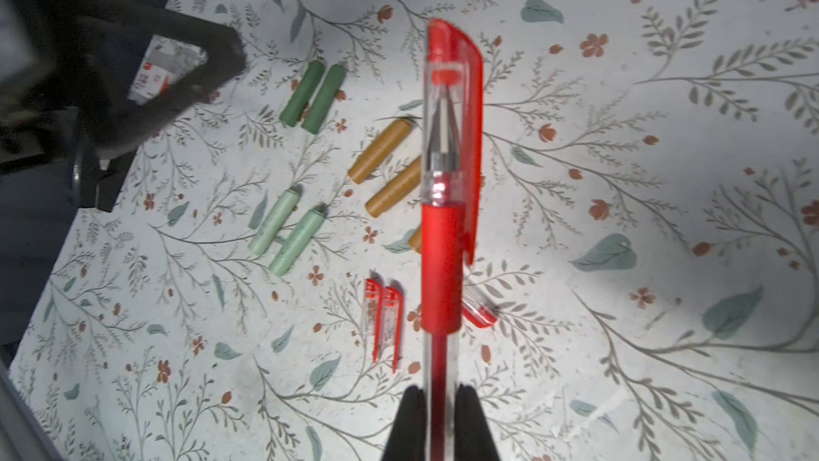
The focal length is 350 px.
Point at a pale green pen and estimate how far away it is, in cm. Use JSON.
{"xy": [309, 223], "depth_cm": 27.0}
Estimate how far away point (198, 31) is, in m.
0.128
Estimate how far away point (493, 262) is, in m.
0.222
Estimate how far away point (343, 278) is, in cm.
26.0
